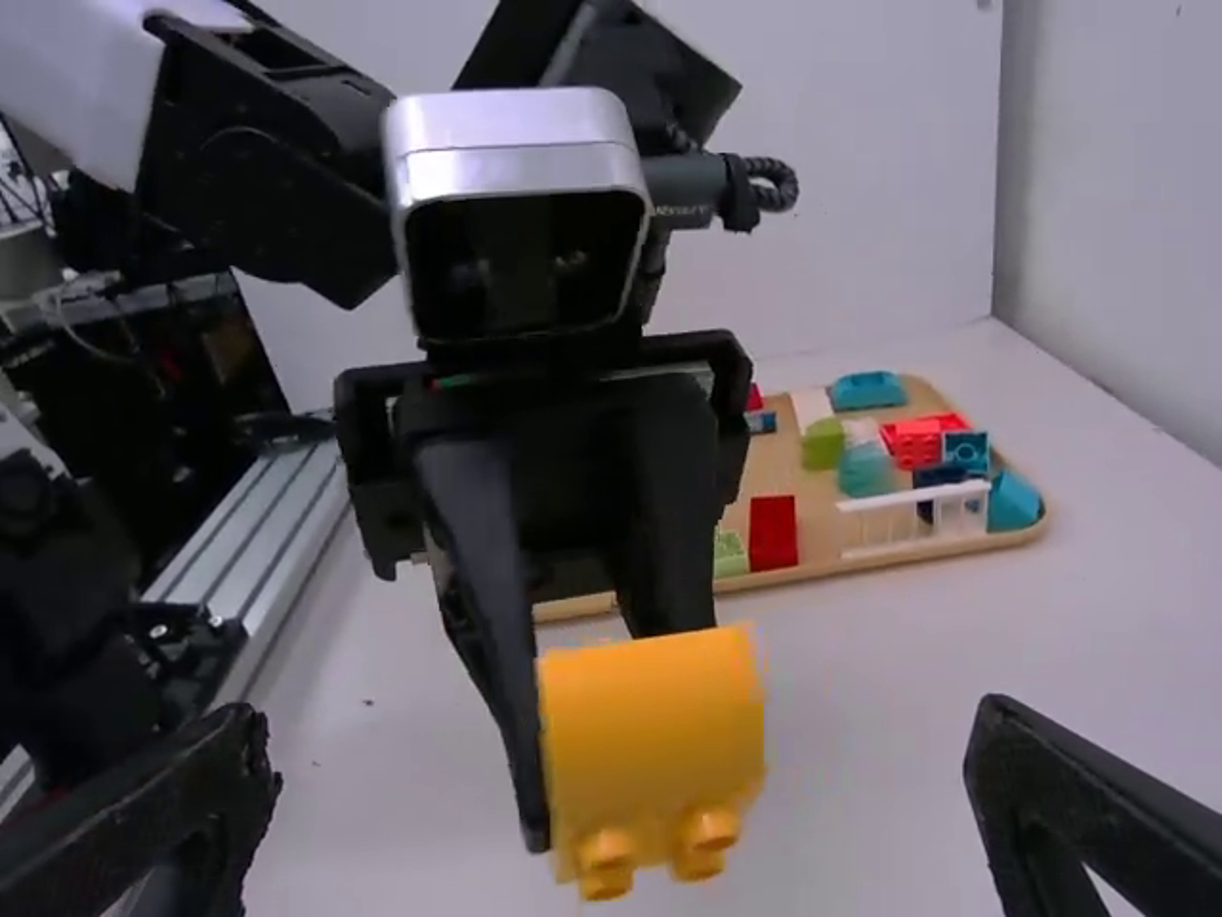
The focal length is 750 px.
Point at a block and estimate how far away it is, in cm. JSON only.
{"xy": [653, 736], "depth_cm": 10.5}
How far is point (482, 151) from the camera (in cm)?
11.5
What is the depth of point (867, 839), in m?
0.332
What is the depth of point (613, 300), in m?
0.147
